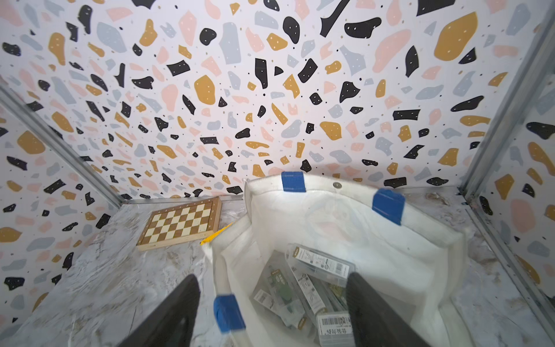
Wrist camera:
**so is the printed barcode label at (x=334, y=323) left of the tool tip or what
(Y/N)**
N

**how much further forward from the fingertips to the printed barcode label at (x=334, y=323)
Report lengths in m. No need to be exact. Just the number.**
0.13

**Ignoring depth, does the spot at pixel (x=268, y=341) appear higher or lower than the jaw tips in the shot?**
lower

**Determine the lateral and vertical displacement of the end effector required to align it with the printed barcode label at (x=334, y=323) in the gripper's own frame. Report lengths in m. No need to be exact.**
0.10 to the right, 0.28 down

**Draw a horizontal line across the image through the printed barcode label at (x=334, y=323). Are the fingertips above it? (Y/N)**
Y

